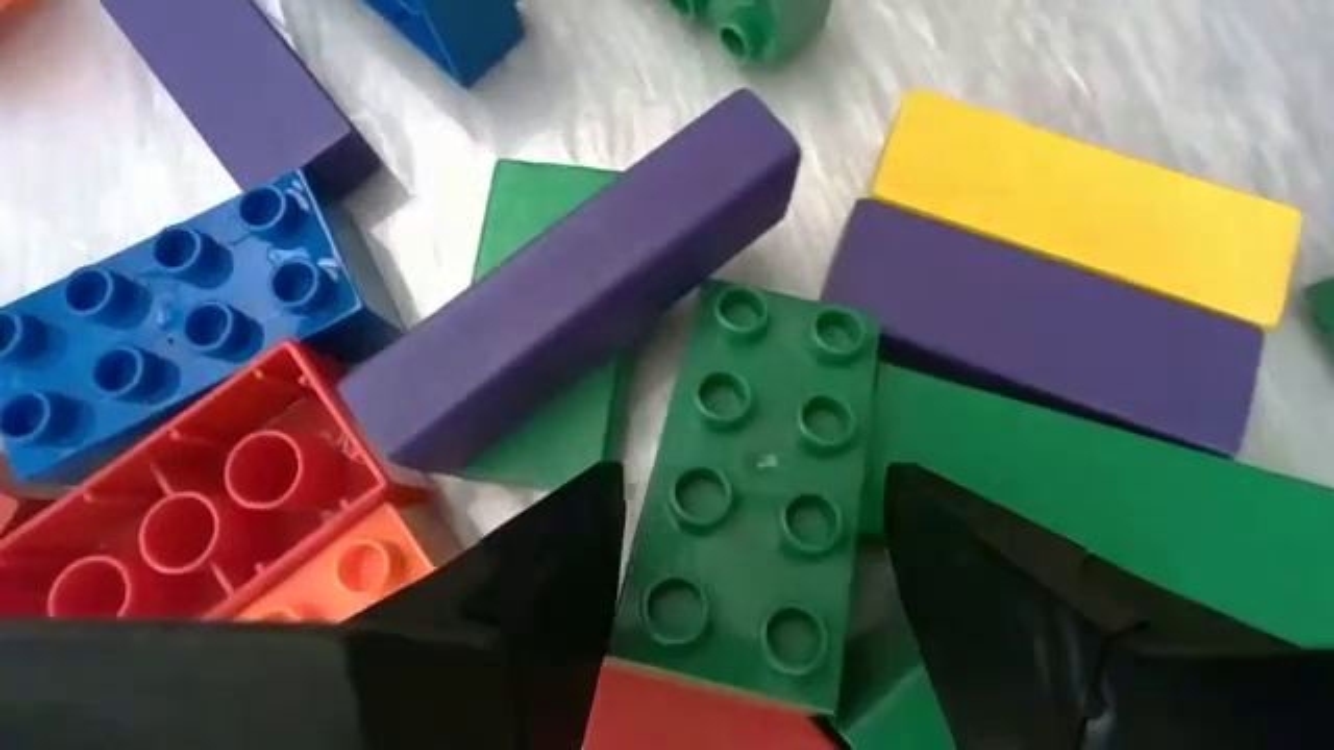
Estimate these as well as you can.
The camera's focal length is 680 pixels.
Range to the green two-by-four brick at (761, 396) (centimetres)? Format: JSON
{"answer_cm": 10.7}
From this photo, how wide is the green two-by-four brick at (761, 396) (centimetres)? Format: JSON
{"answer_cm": 3.1}
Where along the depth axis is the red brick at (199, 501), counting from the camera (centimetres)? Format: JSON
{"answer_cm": 11.0}
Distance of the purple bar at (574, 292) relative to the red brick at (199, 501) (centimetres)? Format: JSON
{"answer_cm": 7.3}
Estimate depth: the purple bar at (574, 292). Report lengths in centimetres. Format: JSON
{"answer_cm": 9.9}
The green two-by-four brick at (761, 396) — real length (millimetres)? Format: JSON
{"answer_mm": 61}
